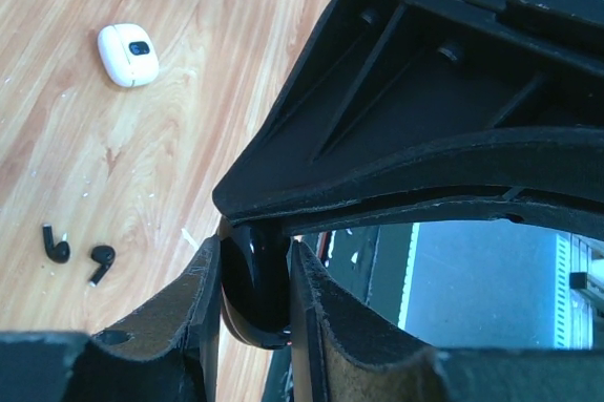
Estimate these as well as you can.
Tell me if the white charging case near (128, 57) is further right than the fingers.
No.
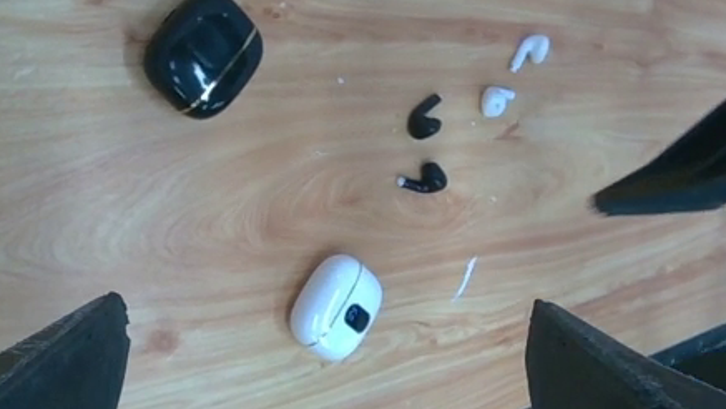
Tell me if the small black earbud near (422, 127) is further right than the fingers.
Yes.
